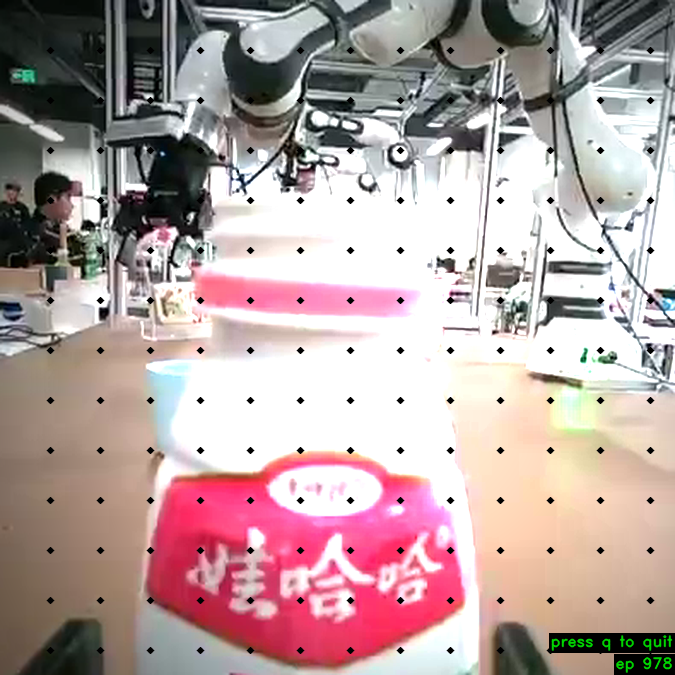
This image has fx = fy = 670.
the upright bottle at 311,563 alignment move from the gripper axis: Right: 1 cm, up: 4 cm
